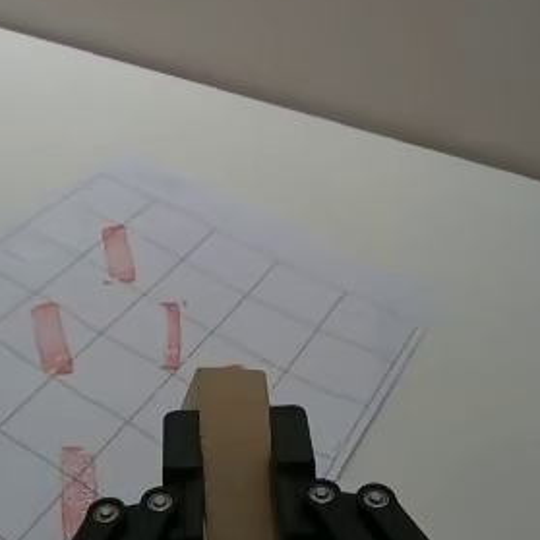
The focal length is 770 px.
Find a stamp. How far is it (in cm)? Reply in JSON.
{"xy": [231, 430], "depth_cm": 16.8}
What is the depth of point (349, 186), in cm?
45.8
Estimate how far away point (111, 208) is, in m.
0.41
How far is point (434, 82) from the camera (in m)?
0.49
